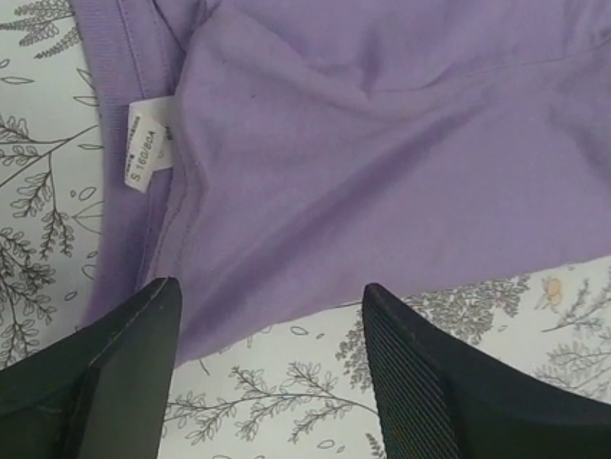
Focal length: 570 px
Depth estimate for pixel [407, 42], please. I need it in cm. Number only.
23.4
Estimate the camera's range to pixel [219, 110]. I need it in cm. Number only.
18.8
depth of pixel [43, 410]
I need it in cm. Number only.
6.5
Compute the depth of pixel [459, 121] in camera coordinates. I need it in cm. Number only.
25.8
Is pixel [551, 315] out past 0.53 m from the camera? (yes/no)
No.
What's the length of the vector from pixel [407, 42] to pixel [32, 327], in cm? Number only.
18.1
